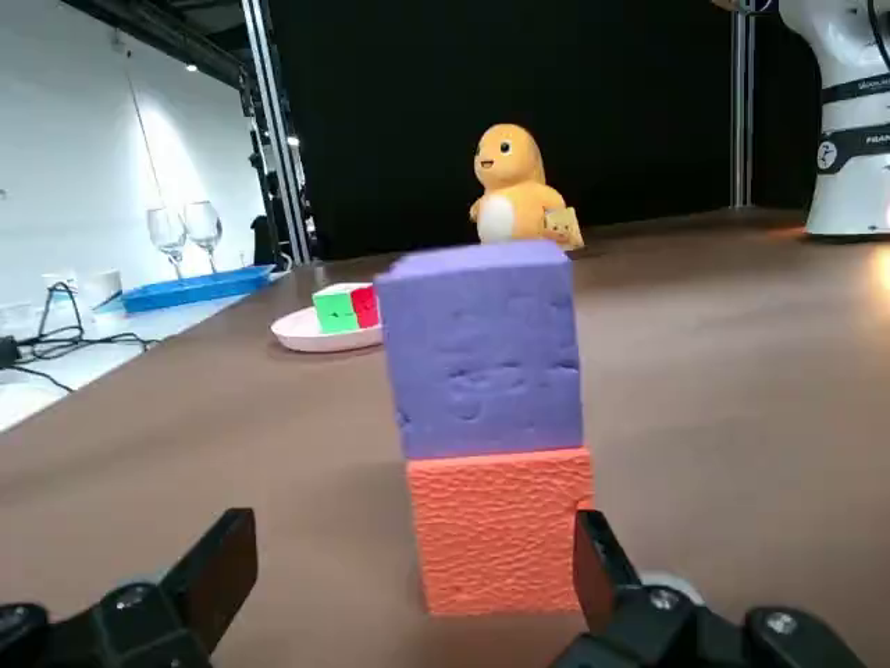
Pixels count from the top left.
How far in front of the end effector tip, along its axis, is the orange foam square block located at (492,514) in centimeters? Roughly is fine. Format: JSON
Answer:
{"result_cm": 2}
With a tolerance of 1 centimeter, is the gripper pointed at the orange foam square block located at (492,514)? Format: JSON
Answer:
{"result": false}
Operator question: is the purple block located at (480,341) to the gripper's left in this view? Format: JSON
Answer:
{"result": false}
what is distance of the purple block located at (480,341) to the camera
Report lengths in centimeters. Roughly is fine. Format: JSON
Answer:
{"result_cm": 17}
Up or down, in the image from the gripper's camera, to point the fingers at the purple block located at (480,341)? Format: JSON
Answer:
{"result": "up"}
